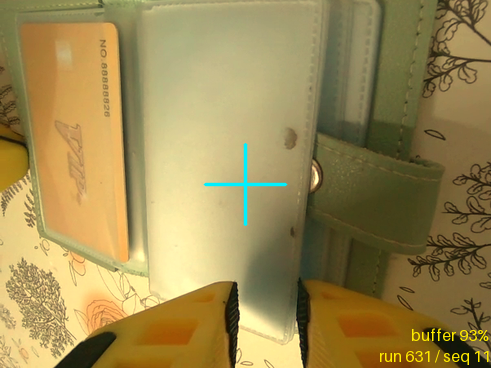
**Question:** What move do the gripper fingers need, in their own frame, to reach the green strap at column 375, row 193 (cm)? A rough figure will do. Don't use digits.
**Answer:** three centimetres right, four centimetres up, zero centimetres back

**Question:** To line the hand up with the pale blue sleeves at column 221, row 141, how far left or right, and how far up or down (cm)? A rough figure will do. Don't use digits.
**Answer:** one centimetre left, four centimetres up

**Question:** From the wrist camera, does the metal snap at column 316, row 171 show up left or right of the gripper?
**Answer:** right

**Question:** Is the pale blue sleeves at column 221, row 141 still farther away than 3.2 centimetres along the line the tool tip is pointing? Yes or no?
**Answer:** no

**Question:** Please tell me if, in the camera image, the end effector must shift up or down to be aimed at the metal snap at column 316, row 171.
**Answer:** up

